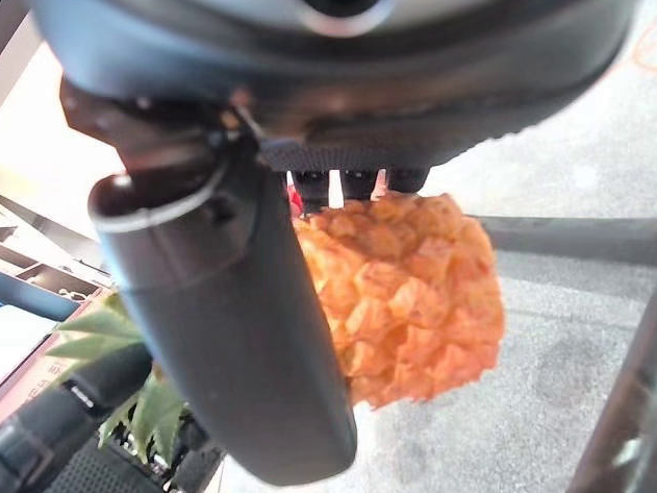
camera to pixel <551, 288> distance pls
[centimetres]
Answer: 51.6 centimetres
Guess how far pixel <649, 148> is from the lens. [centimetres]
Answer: 49.8 centimetres
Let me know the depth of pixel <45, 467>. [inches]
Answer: 4.2 inches
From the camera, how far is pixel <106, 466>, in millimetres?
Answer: 143 millimetres
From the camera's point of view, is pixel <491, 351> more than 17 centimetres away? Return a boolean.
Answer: false
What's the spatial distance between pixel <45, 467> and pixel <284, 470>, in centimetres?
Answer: 10.0 centimetres
